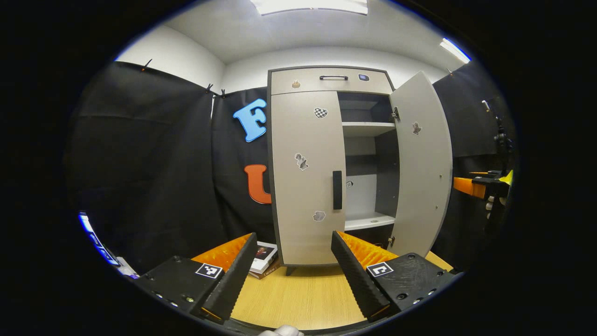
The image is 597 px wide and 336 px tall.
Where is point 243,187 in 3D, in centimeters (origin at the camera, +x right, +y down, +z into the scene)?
(-35.5, 13.2, 93.6)

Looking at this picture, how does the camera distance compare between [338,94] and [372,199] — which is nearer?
[338,94]

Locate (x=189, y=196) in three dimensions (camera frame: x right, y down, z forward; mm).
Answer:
(-634, 177, 704)

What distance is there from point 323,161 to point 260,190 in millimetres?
583

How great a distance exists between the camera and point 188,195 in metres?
0.70

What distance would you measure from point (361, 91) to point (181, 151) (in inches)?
37.65

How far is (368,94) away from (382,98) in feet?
0.23

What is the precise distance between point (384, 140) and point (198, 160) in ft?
3.39

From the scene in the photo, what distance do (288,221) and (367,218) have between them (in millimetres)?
356

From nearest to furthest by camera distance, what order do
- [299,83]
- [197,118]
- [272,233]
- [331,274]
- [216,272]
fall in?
[216,272] < [299,83] < [331,274] < [197,118] < [272,233]

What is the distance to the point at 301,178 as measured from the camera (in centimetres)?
48.6

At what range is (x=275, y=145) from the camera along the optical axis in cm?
48.2

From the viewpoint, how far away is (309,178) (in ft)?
1.59

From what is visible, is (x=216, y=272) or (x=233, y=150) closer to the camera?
(x=216, y=272)

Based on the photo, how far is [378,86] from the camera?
1.444 ft

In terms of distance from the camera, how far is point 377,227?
553 mm

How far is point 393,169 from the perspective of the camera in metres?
0.51

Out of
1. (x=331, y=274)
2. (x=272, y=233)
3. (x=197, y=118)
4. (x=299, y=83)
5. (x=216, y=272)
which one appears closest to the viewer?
(x=216, y=272)

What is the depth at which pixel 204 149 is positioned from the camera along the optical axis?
841 millimetres

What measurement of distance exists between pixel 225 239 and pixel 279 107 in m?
1.06

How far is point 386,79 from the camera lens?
42.8cm

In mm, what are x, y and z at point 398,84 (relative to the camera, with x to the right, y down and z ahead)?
(1166, -1120, 1131)

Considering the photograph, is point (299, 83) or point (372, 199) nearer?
point (299, 83)
